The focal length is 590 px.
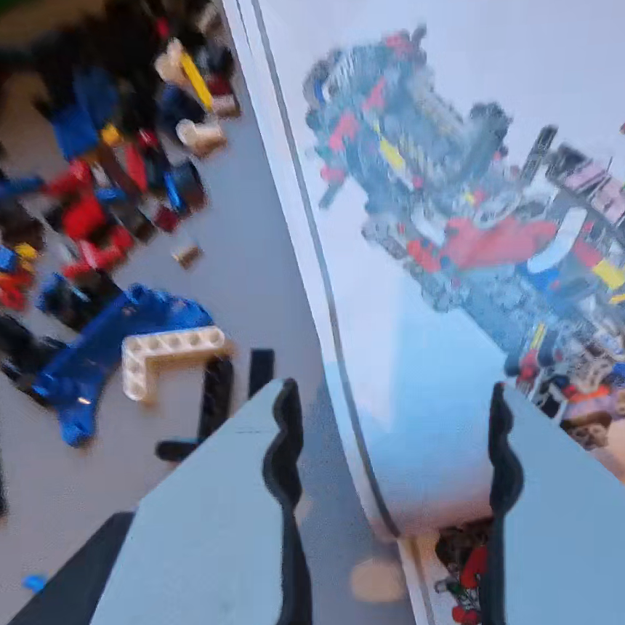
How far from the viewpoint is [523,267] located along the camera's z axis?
0.179 meters

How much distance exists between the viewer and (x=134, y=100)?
0.263 meters

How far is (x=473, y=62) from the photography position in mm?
220

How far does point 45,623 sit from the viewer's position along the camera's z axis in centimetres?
7.3

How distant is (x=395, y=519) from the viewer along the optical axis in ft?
0.548

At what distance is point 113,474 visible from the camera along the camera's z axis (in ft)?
0.750

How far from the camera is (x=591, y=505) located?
8.4 cm

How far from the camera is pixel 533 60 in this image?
0.212m
